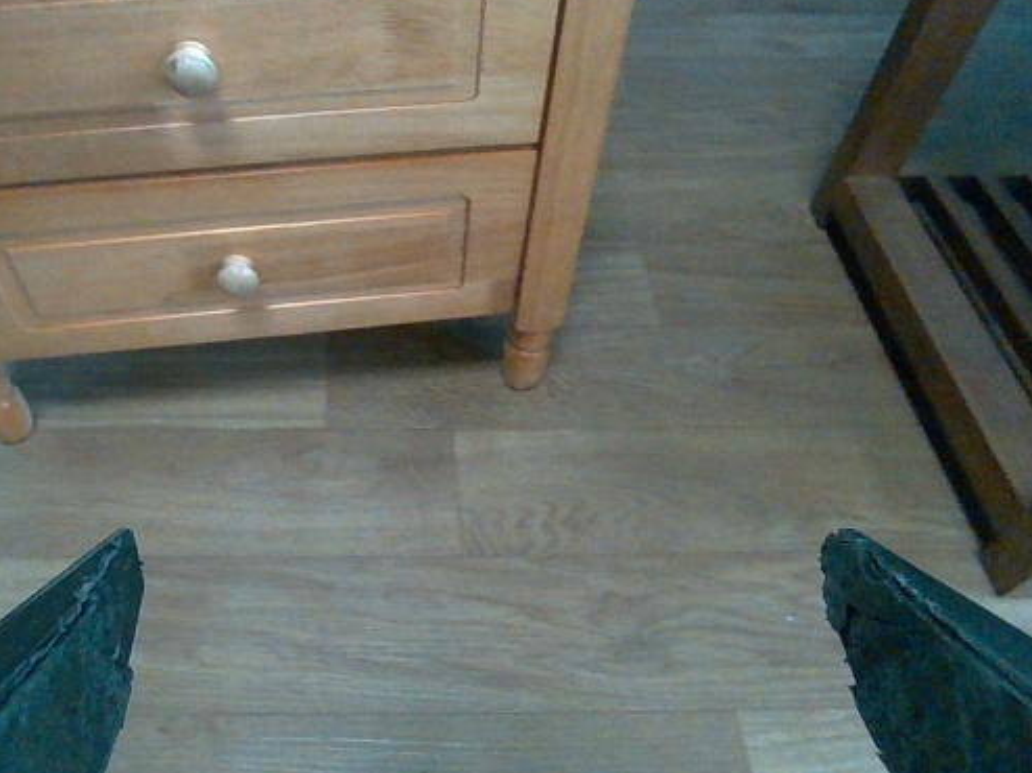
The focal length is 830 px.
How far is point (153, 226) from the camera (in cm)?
49.0
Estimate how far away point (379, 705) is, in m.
0.533
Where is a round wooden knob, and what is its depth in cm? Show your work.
Pixel: (191, 69)
Endpoints: (192, 42), (192, 97)
Size in the image = 97 - 42 = 55 px
Actual size ≈ 2.5 cm
Depth = focal length · actual size / size in the image = 830 · 2.5 / 55 = 37.7 cm
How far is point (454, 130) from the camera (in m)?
0.462
